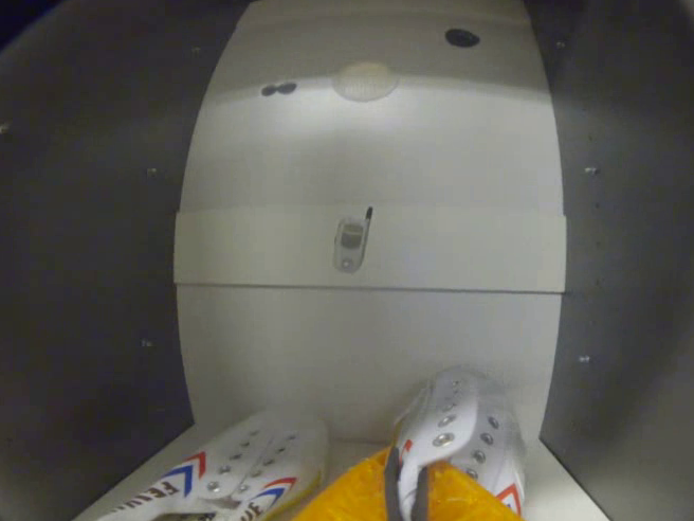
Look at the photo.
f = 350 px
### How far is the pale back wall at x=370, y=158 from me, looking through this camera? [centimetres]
about 28.1 centimeters

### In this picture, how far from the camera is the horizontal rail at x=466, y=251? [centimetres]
about 26.2 centimeters

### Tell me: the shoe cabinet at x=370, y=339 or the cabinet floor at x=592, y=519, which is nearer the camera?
the cabinet floor

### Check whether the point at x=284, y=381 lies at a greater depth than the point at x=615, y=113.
yep

